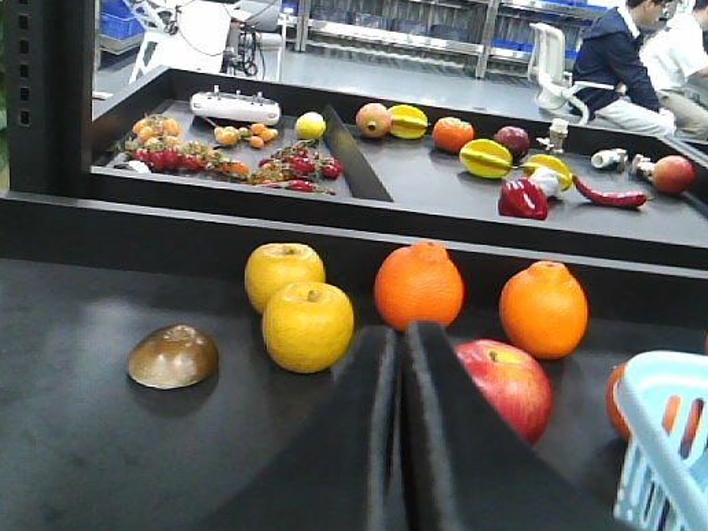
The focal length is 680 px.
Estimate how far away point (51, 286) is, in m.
0.689
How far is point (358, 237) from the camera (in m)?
0.759
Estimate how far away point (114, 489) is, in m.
0.454
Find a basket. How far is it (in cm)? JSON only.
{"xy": [664, 373], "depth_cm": 42.9}
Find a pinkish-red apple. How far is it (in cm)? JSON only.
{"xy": [506, 383], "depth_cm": 52.1}
